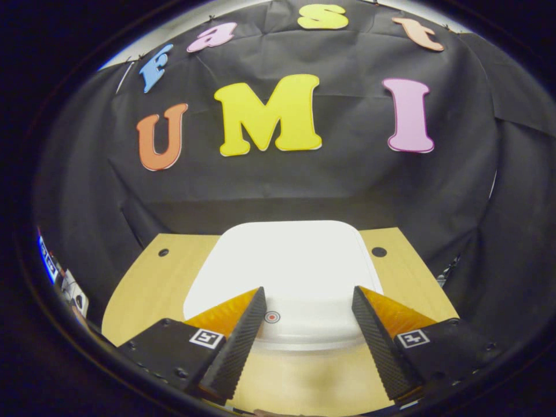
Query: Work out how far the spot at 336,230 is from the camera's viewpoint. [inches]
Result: 10.1 in
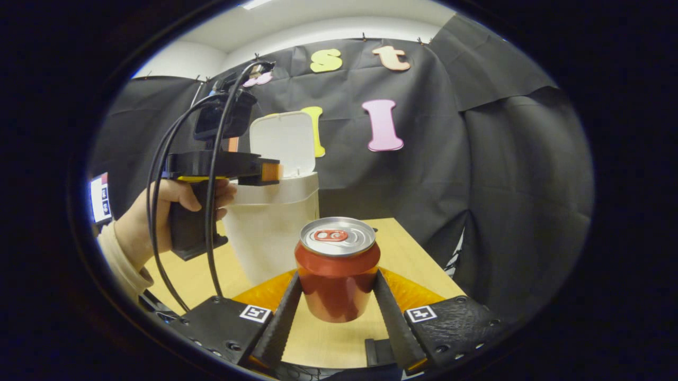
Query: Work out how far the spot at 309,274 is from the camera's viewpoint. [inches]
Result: 4.0 in
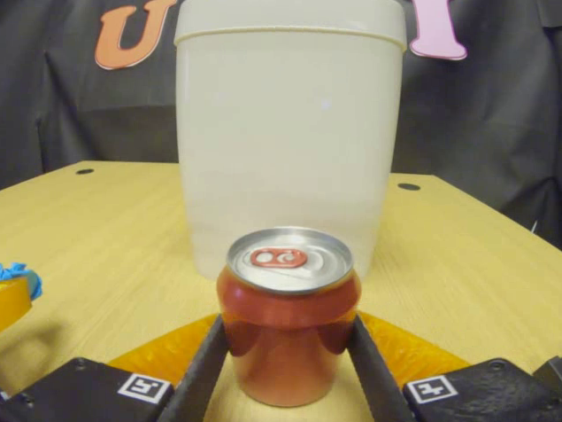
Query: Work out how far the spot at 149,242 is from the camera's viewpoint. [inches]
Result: 13.2 in
